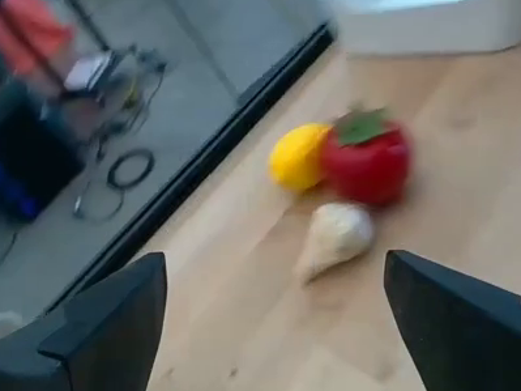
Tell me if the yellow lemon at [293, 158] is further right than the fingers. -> yes
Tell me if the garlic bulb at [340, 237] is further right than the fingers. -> yes
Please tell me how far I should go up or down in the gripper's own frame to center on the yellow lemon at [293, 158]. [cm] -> 2.9cm down
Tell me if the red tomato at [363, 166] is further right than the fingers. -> yes
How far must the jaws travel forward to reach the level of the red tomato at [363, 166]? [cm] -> 18.7cm
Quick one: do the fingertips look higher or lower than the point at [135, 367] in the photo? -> higher
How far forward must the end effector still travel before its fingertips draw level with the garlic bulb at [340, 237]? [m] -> 0.161m
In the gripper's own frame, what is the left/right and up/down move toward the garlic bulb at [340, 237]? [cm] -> 6.0cm right; 6.3cm down
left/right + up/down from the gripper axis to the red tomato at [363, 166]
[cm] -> 7.8cm right; 2.2cm down
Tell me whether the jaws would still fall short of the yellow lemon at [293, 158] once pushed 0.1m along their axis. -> yes
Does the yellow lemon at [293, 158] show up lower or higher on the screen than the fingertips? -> higher
